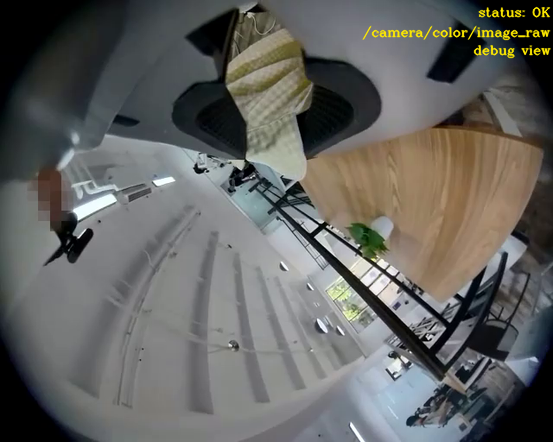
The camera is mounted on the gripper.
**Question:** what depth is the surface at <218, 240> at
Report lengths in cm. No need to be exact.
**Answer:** 503 cm.

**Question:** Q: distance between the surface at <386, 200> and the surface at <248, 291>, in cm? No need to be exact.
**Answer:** 521 cm.

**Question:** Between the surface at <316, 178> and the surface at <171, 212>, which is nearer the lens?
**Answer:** The surface at <316, 178>.

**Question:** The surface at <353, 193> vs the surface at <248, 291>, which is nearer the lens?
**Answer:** The surface at <353, 193>.

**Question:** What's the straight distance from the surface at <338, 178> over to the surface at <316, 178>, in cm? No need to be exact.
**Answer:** 23 cm.

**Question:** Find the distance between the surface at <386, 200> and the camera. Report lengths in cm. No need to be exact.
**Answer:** 42 cm.

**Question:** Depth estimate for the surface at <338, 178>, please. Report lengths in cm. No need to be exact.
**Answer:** 62 cm.

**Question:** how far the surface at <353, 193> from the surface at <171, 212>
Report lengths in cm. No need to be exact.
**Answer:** 479 cm.

